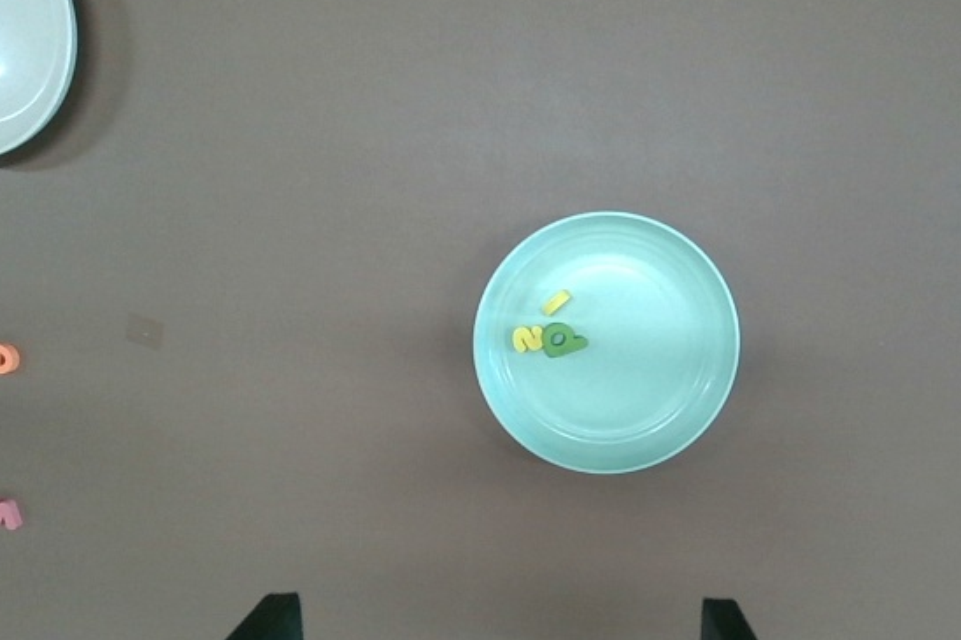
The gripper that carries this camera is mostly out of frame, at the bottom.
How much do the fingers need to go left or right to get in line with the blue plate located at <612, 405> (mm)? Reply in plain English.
Should be 61 millimetres to the right.
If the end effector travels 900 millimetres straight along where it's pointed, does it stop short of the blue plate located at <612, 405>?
No
